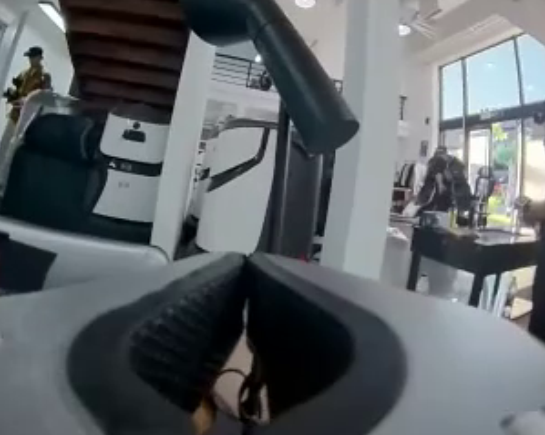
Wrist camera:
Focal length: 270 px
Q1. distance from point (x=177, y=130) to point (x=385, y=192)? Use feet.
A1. Somewhere around 3 ft.

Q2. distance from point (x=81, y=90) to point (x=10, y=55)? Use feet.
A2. Somewhere around 3 ft.

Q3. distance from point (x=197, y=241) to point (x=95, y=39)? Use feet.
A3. Somewhere around 8 ft.

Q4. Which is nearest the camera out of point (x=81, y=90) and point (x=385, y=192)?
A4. The closer one is point (x=385, y=192).

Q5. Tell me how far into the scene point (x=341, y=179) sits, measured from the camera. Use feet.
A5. Roughly 4 ft from the viewpoint.

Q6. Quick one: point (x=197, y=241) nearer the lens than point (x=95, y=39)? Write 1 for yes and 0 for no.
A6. 1

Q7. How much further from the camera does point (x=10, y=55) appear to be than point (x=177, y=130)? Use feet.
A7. 2 ft more distance.

